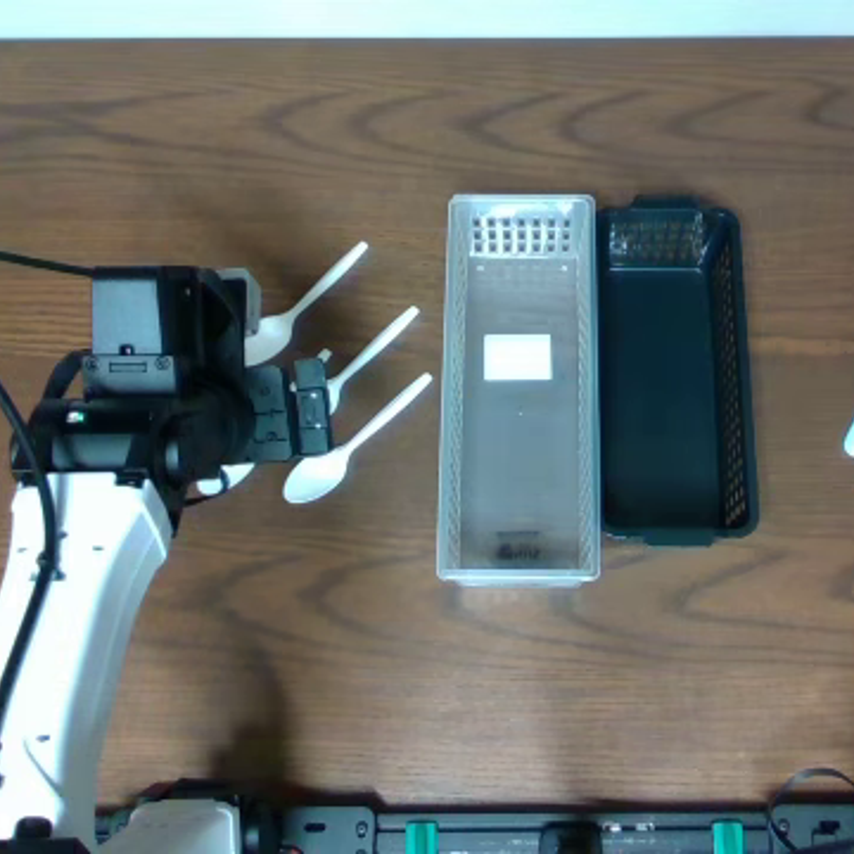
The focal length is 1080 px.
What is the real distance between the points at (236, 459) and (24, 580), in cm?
24.4
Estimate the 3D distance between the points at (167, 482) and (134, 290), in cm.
11.2
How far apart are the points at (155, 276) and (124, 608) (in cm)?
18.5
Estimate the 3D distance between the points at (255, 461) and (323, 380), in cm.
7.1
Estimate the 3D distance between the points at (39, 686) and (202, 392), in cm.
24.9
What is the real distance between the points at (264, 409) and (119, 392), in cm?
13.1
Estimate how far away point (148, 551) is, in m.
0.529
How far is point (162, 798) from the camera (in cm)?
69.3
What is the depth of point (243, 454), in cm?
71.9
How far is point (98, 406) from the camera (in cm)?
55.1
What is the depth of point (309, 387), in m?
0.735
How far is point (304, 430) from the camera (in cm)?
73.2
